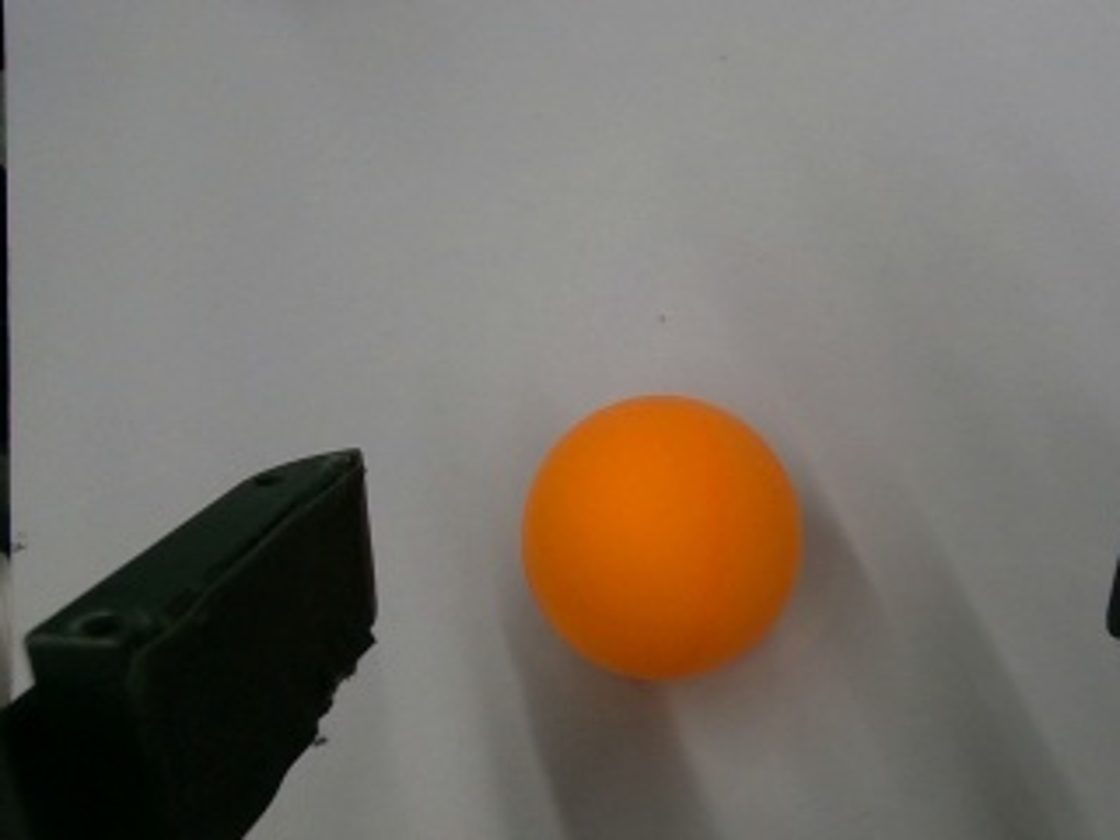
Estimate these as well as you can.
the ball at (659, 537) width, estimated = 3.9 cm
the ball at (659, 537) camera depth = 9.6 cm
